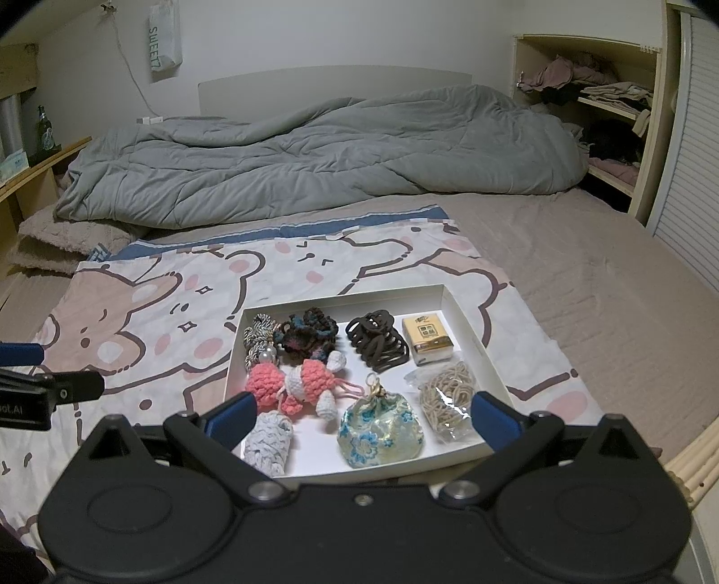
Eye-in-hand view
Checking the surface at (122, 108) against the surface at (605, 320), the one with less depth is the surface at (605, 320).
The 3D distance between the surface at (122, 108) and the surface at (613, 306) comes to 179.4cm.
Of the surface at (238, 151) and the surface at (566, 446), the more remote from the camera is the surface at (238, 151).
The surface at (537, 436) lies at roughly 7.2cm from the camera.
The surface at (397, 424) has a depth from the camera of 34.3cm.
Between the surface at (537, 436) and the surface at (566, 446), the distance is 1.5cm.
